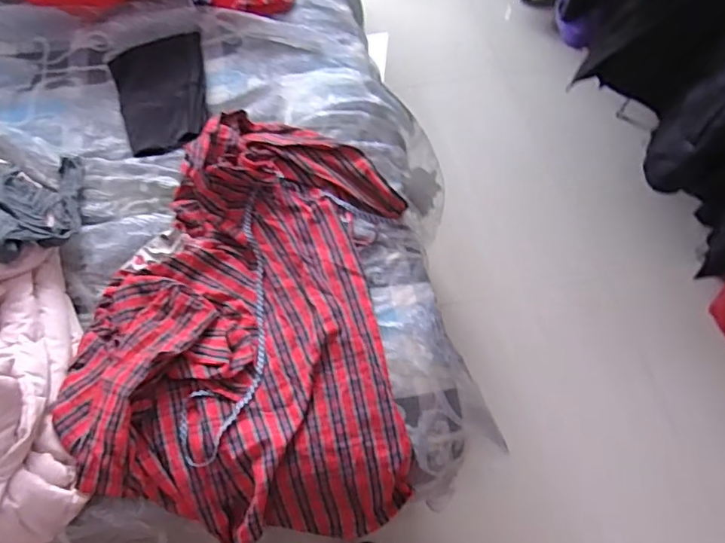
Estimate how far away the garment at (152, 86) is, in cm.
102.0
